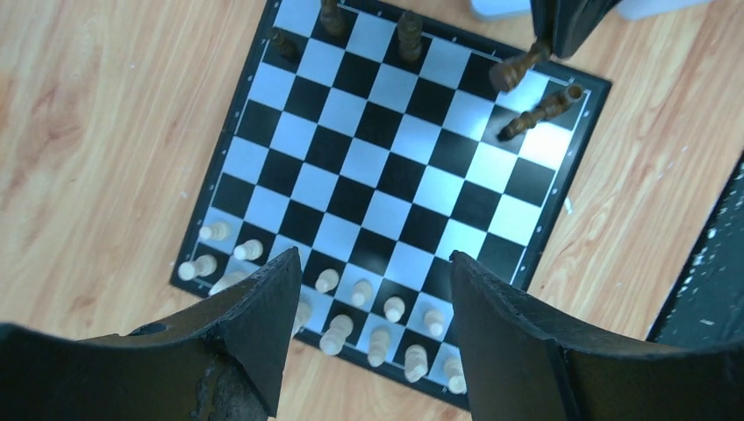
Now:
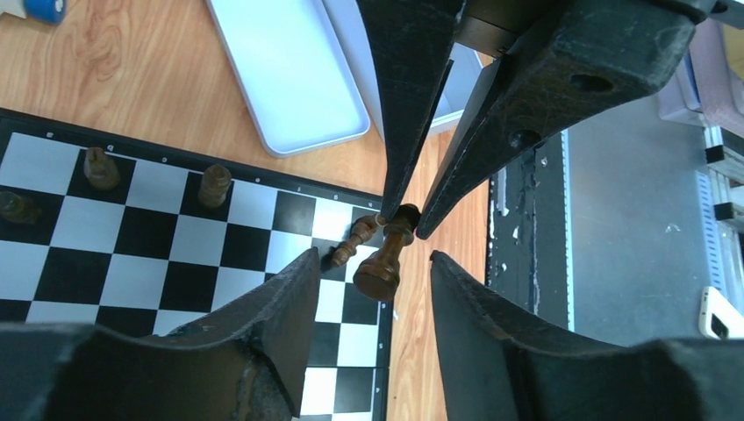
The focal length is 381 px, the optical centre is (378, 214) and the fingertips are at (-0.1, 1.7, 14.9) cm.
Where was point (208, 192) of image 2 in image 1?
[402, 40]
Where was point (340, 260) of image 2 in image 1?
[515, 130]
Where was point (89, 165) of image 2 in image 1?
[321, 8]
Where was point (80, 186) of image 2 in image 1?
[319, 31]
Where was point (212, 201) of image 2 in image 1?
[409, 53]
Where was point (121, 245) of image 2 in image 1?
[337, 83]
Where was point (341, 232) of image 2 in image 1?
[528, 105]
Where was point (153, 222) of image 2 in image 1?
[361, 68]
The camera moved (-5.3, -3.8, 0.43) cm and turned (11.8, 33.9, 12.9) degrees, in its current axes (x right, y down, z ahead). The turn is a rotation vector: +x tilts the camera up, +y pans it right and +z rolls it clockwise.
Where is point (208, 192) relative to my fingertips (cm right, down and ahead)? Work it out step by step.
Match in image 1: (402, 40)
Lens distortion: small
With the camera's turn undone = (402, 40) rotated by (-11.8, -33.9, -12.9) degrees = (126, 134)
Shift in x = 126 − 208 = -82 px
Pixels from centre = 126 − 378 = -252 px
Depth = (focal length × move right − pixels from centre × move ahead) / shift = (381 × (-5.3) − (-252) × 0.43) / (-82) = (-2019.3 − (-108.36)) / (-82) = -1910.94 / (-82) = 23.3 cm
Right of the camera = (x − centre x) × depth / focal length = (208 − 378) × 23.3 / 381 = -10.4 cm
Down from the camera = (y − centre y) × depth / focal length = (192 − 214) × 23.3 / 381 = -1.3 cm
Offset = (right, down, depth) − fingertips = (-10.4, -1.3, 23.3) − (-0.1, 1.7, 14.9) = (-10.3, -3.0, 8.4) cm
Would closing now pinch that exact spot? no
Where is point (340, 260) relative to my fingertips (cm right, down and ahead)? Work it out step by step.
Match in image 1: (515, 130)
Lens distortion: small
With the camera's turn undone = (515, 130) rotated by (-11.8, -33.9, -12.9) degrees = (270, 211)
Shift in x = 270 − 340 = -70 px
Pixels from centre = 270 − 378 = -108 px
Depth = (focal length × move right − pixels from centre × move ahead) / shift = (381 × (-5.3) − (-108) × 0.43) / (-70) = (-2019.3 − (-46.44)) / (-70) = -1972.86 / (-70) = 28.2 cm
Right of the camera = (x − centre x) × depth / focal length = (340 − 378) × 28.2 / 381 = -2.8 cm
Down from the camera = (y − centre y) × depth / focal length = (260 − 214) × 28.2 / 381 = 3.4 cm
Offset = (right, down, depth) − fingertips = (-2.8, 3.4, 28.2) − (-0.1, 1.7, 14.9) = (-2.7, 1.7, 13.3) cm
Would closing now pinch that exact spot? no
